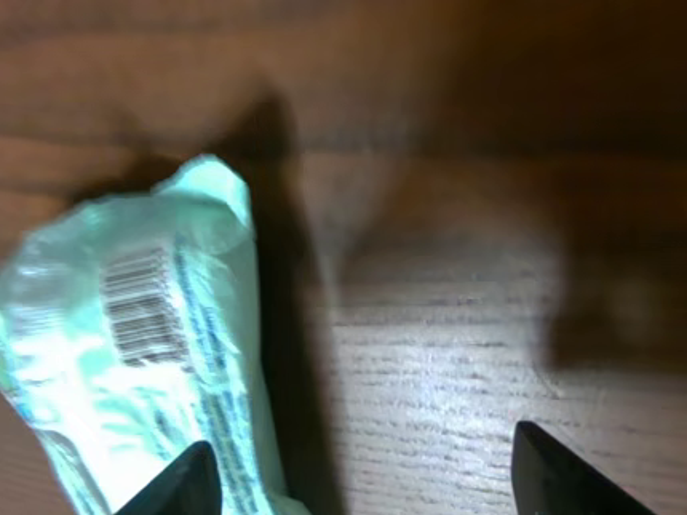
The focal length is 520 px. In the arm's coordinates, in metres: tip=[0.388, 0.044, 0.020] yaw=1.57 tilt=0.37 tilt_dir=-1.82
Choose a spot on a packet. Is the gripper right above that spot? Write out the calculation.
Packet: pixel (149, 368)
Going straight down, the gripper lands at: (394, 395)
Gap right in the image ~ -0.039 m
Gap up in the image ~ 0.016 m
Image right, in the arm's axes = (cos(yaw), sin(yaw)) = (cos(1.57), sin(1.57)) = (0.001, 1.000)
Image up, in the arm's axes = (-sin(yaw), cos(yaw)) = (-1.000, 0.001)
Move = gap right * image right + gap up * image up = -0.039 * (0.001, 1.000) + 0.016 * (-1.000, 0.001) = (-0.016, -0.039) m
Goal = tip + move = (0.388, 0.044) + (-0.016, -0.039) = (0.372, 0.005) m
Length of the move = sqrt((-0.016)**2 + (-0.039)**2) = 0.042 m
Lined up (within 0.02 m)? 0.042 >= 0.02, so no
